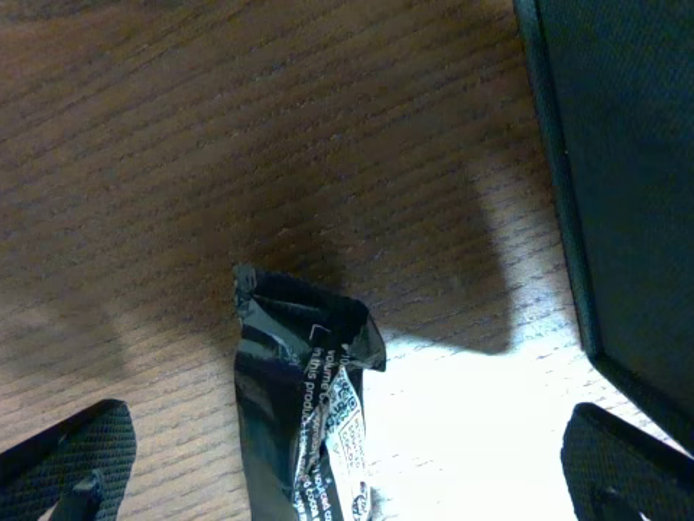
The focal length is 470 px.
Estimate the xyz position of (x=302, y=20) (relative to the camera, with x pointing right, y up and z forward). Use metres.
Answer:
(-0.008, 0.046, 0.089)

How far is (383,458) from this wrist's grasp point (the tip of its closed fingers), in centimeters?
3.0

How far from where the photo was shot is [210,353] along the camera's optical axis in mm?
107

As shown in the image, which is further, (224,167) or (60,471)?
(224,167)

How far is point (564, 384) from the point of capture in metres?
0.115

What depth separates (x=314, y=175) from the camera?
0.320 feet

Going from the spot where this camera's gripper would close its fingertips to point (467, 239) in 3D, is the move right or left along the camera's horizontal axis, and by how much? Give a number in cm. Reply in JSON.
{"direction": "right", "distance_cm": 2.8}

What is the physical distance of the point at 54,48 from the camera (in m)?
0.088

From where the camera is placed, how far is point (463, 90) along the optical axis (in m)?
0.095

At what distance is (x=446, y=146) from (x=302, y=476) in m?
0.071

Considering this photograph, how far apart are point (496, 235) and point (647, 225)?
0.032 metres

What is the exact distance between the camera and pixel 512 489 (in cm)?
12.3

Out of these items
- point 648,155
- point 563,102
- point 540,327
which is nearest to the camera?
point 648,155

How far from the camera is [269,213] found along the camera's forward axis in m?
0.099

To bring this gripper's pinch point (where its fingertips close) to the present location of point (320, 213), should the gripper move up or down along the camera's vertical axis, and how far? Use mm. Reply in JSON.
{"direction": "up", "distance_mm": 44}

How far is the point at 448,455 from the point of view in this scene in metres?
0.118

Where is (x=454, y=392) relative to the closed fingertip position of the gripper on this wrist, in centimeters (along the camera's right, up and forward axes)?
(2.7, 0.2, 1.8)

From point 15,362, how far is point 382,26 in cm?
10.7

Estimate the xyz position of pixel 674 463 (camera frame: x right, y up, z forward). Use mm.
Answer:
(48, -30, 68)

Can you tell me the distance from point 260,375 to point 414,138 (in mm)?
56

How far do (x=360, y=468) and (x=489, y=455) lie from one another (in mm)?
38

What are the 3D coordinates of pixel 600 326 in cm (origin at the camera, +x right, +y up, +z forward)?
(5.7, -1.5, 10.5)

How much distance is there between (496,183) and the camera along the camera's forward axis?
10.0cm

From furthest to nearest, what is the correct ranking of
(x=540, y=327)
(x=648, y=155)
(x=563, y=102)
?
(x=540, y=327), (x=563, y=102), (x=648, y=155)

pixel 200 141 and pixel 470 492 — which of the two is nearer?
pixel 200 141

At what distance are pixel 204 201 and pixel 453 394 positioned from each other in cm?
7.3
